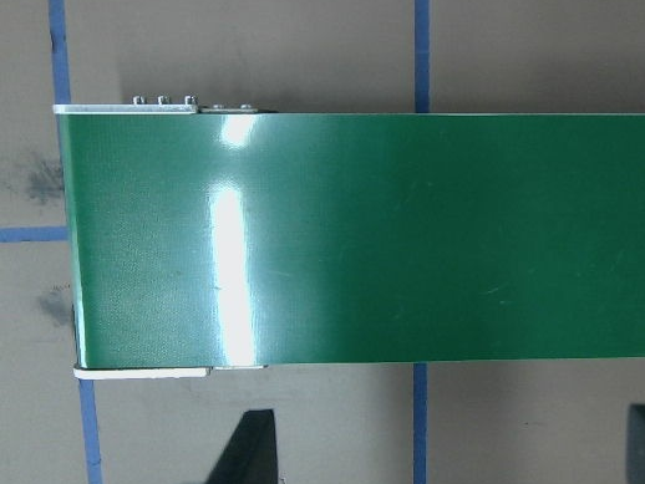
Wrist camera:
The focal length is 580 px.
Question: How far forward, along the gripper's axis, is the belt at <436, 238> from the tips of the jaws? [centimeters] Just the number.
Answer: 19.0

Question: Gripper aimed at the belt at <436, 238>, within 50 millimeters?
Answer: yes

